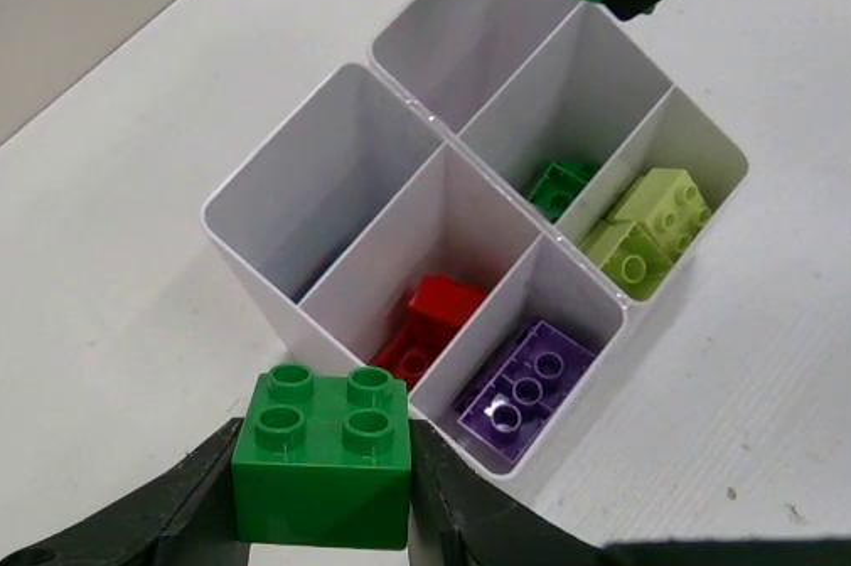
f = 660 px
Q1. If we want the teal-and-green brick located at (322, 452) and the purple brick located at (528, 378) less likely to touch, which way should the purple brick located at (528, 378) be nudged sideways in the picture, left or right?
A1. right

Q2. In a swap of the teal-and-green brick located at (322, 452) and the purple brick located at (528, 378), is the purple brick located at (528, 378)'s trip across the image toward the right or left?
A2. left

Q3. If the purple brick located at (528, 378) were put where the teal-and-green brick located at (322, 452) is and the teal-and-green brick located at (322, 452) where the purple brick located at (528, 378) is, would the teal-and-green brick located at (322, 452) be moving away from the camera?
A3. yes

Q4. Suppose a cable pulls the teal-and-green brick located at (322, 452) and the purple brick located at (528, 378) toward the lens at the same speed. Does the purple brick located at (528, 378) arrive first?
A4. no

